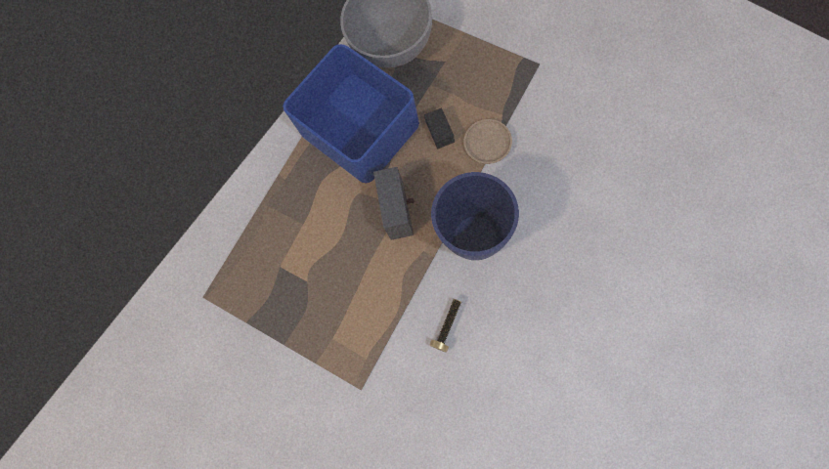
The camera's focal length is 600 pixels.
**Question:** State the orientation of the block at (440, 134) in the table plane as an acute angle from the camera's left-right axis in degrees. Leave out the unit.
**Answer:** 69

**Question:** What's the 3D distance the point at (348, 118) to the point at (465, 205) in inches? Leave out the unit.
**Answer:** 7.0

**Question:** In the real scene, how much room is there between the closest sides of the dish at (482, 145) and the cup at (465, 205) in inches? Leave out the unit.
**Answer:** 2.1

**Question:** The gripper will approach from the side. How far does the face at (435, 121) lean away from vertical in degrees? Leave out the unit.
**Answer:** 90

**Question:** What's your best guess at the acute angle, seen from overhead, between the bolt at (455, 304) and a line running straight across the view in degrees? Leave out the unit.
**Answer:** 67

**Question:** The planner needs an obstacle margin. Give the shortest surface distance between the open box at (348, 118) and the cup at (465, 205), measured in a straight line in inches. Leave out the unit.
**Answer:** 3.6

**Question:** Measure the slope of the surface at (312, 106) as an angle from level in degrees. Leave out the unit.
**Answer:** 89

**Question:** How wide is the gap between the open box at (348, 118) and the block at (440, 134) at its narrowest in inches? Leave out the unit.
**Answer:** 0.3

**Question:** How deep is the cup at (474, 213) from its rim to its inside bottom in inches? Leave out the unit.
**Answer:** 3.4

